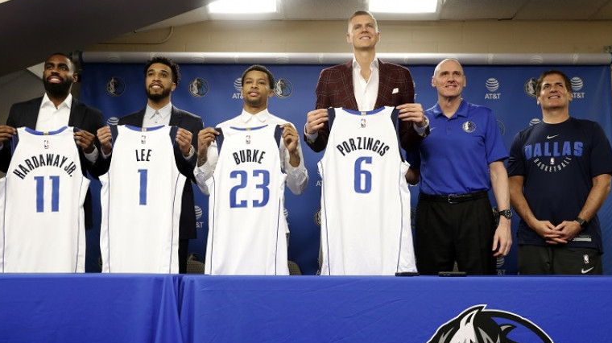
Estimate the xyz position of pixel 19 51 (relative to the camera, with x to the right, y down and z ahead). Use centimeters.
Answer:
(-196, -82, 385)

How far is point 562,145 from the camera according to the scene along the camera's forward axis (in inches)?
128

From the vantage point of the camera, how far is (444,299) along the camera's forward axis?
1.83 m

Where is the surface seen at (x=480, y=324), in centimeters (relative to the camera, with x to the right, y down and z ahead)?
(56, 49, 181)

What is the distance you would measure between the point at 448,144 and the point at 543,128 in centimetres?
71

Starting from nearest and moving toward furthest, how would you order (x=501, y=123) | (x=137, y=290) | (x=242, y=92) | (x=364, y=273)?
(x=137, y=290), (x=364, y=273), (x=242, y=92), (x=501, y=123)

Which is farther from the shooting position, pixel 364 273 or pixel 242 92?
pixel 242 92

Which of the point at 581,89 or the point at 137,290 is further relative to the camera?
the point at 581,89

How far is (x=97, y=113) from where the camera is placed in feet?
10.7

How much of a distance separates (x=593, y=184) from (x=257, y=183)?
1.95 metres

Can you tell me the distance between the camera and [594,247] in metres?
3.13

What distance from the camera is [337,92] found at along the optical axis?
2987 millimetres

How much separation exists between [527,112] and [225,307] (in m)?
3.62

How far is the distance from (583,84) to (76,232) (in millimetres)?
4027

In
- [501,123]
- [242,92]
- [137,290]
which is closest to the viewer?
[137,290]

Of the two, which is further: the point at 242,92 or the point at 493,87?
the point at 493,87

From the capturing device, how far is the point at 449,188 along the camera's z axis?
297 cm

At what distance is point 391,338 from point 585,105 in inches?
143

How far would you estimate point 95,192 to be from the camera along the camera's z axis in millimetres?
4557

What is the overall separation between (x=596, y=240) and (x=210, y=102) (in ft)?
10.0

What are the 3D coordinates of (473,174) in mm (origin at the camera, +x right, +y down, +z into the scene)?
(887, 15, 2983)

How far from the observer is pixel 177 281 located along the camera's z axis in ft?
6.21

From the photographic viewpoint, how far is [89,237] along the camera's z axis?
14.8 ft
